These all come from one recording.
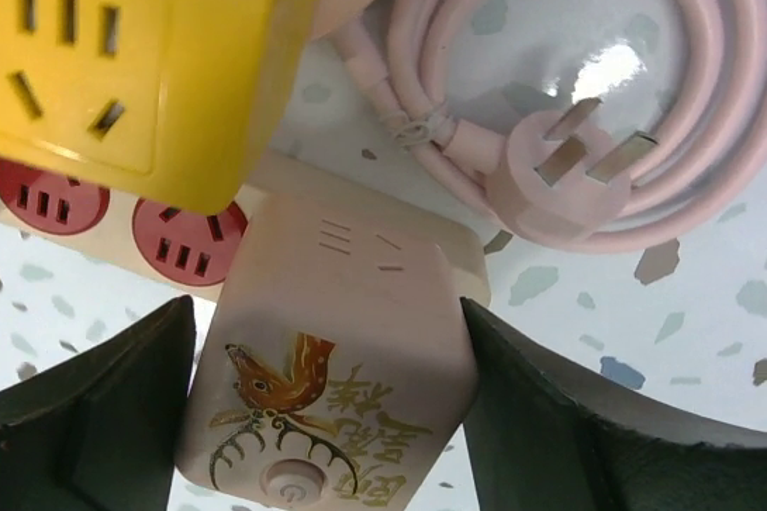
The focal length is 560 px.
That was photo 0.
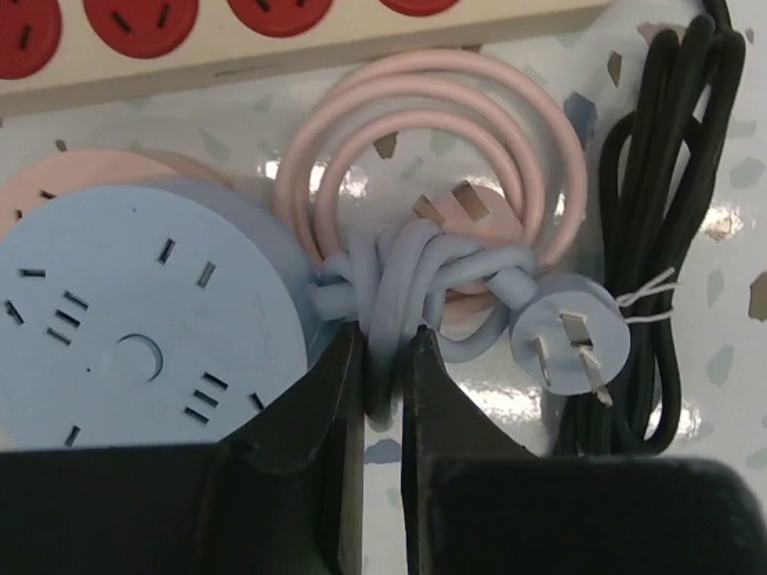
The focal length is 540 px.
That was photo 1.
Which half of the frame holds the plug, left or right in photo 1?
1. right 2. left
1. right
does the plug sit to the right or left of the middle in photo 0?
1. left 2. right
2. right
